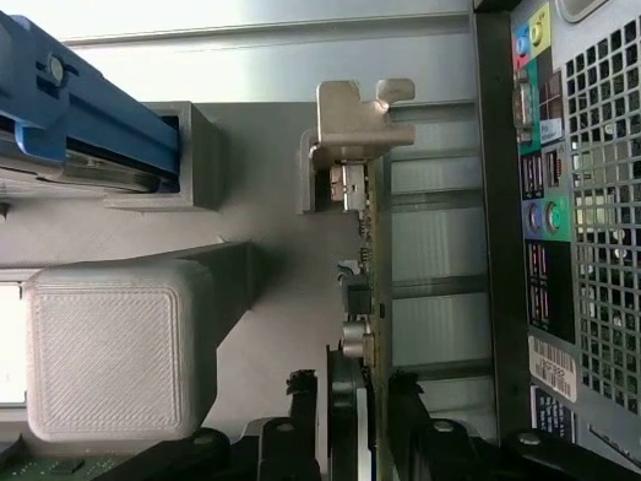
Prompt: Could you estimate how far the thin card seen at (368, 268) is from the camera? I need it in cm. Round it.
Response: Roughly 15 cm.

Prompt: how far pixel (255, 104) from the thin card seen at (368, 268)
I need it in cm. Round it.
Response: approx 10 cm

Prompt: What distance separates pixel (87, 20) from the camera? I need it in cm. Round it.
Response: Roughly 22 cm from the viewpoint.

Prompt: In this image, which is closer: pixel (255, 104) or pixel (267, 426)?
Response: Pixel (267, 426) is closer to the camera.

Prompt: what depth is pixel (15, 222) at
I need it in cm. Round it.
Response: 21 cm, roughly.

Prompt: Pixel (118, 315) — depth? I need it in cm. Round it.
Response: Around 8 cm.

